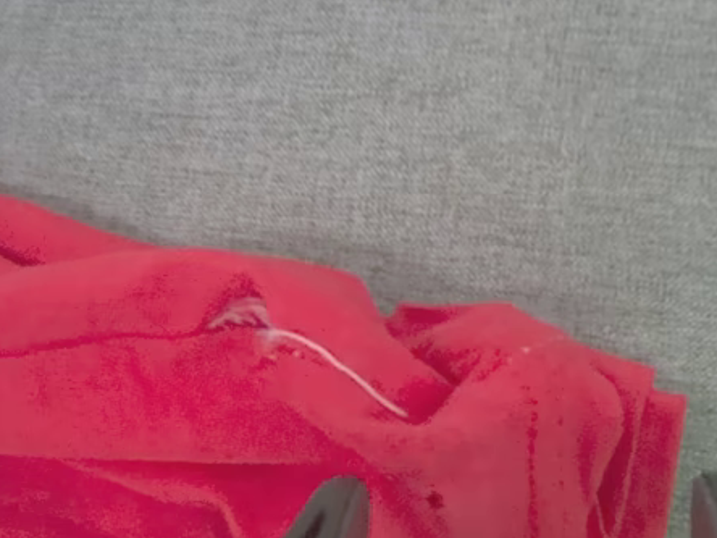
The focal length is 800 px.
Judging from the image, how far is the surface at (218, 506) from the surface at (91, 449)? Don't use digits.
One inch

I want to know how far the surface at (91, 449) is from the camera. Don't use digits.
Six inches

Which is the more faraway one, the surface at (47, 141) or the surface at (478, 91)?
The surface at (47, 141)

